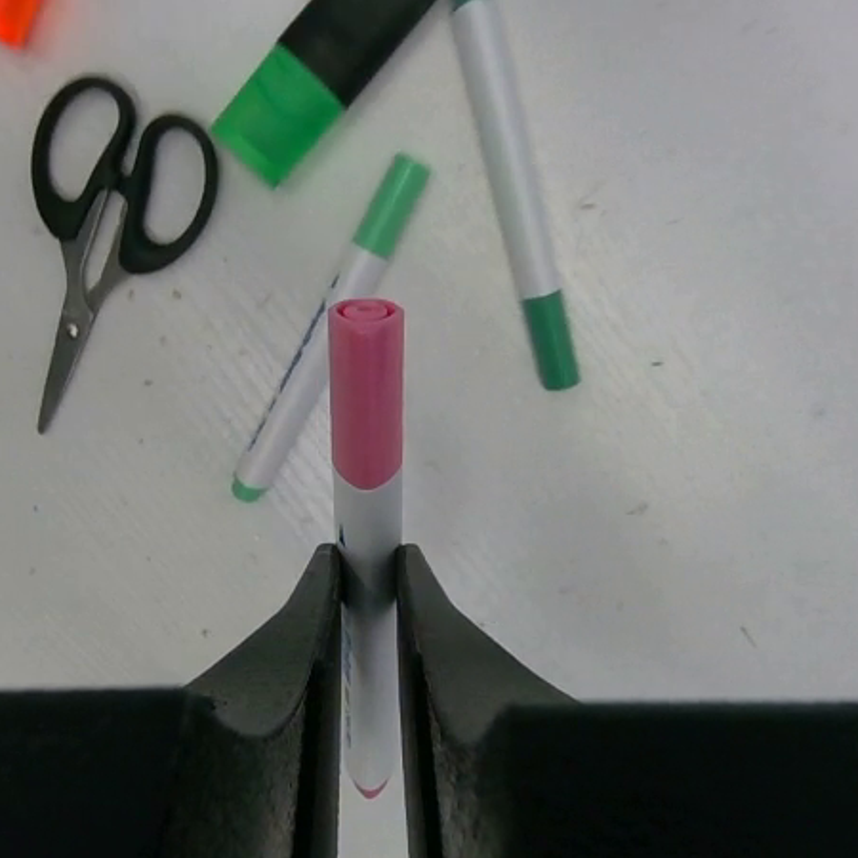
**I need the width of the pink cap at (365,389). (in inches)**
0.5

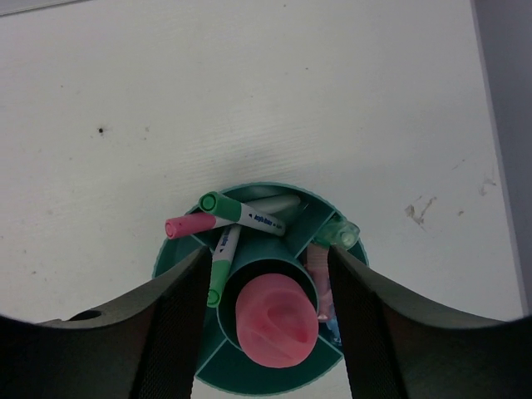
**I need the width of the pink-capped bottle at (276,322). (in inches)**
1.6

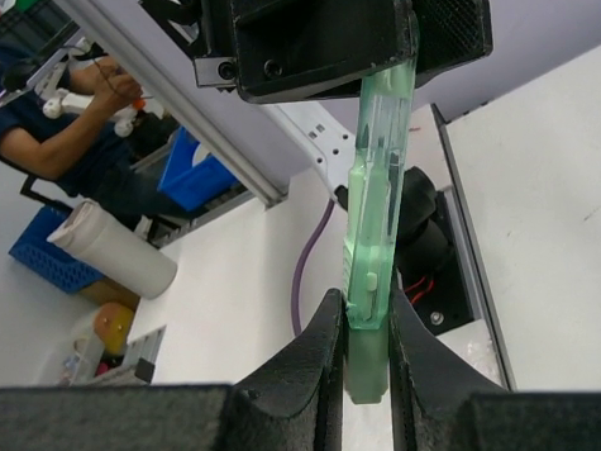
**I need the width of the translucent green plastic highlighter at (377,190). (in inches)**
0.5

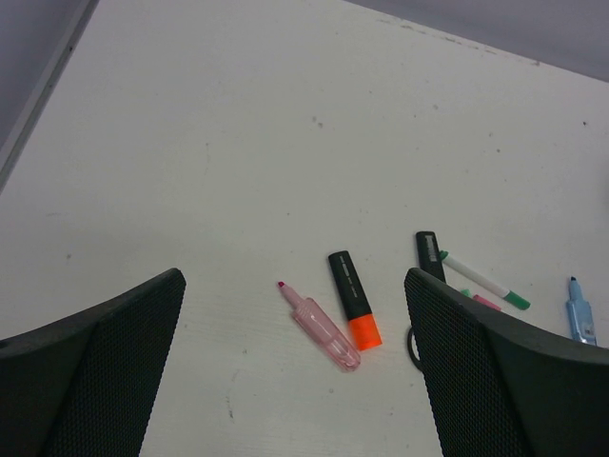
**I need the width of the pink highlighter at (320,325). (in inches)**
1.0

